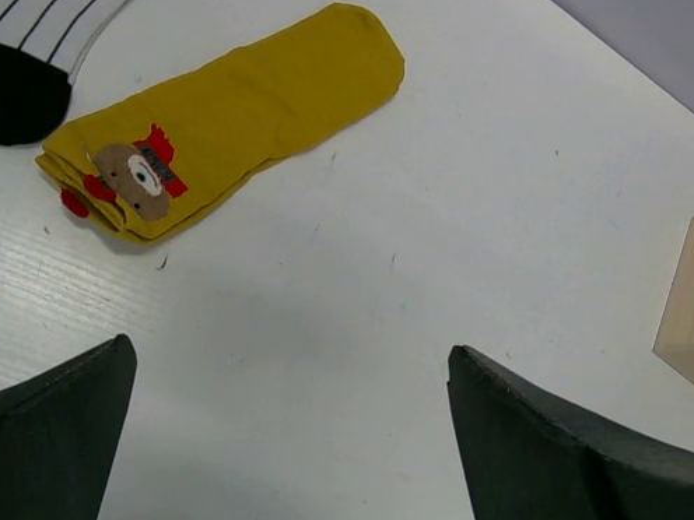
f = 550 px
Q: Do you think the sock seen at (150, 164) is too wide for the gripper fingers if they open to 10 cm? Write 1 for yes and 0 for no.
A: 0
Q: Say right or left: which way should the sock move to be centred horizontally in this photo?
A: right
